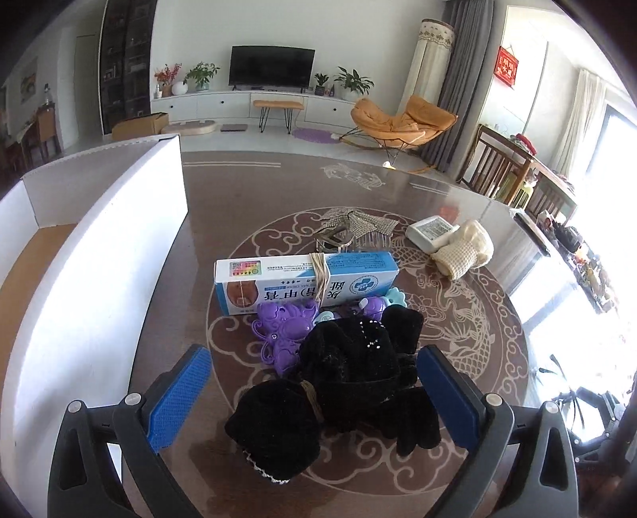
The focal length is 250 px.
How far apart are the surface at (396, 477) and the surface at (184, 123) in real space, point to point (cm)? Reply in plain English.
Roughly 301.7 cm.

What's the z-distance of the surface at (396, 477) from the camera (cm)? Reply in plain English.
Approximately 12.3 cm.

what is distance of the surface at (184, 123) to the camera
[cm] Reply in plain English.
The depth is 203.5 cm.

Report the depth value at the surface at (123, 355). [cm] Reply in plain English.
It's roughly 13.4 cm from the lens.

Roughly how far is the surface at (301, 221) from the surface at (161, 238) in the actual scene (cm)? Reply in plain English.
16.4 cm or so.

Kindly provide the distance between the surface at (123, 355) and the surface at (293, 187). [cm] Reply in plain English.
Around 31.4 cm, point to point.

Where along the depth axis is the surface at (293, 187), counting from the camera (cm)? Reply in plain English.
About 35.4 cm.

